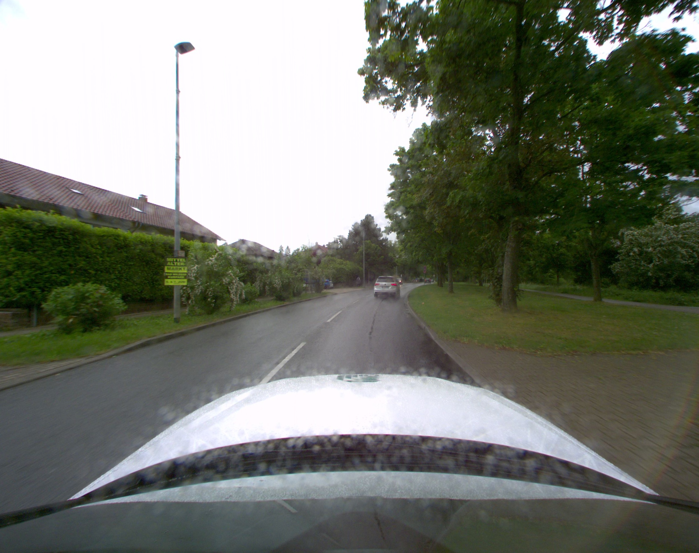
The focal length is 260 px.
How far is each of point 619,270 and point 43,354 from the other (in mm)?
31087

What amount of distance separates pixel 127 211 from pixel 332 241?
1574 inches

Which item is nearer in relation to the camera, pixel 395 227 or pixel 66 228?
pixel 66 228

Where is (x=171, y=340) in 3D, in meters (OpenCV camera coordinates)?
(-4.38, 1.56, 6.28)

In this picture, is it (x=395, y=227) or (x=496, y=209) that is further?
(x=395, y=227)

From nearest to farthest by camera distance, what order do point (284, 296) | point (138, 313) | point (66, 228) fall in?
1. point (66, 228)
2. point (138, 313)
3. point (284, 296)

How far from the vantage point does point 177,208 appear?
8207 millimetres

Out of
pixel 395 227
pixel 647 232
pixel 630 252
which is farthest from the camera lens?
pixel 630 252

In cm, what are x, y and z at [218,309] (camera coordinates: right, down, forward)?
(-540, 136, 1035)

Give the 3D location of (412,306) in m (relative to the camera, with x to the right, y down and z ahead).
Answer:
(2.79, 1.50, 12.52)

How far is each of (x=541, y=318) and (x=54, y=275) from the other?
15.4 m

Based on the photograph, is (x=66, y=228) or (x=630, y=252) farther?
(x=630, y=252)

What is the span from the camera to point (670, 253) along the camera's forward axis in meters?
18.5

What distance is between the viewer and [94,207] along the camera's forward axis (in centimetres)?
1781

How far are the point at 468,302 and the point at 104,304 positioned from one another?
1439 cm

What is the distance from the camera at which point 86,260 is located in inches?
359

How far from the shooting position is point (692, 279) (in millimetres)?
17910

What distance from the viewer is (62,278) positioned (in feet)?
28.0

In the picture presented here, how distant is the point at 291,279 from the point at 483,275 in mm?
9938

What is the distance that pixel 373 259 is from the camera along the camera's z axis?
141 feet

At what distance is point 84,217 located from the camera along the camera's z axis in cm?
1722

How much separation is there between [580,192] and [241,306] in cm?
1339

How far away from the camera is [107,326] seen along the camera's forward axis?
681 centimetres
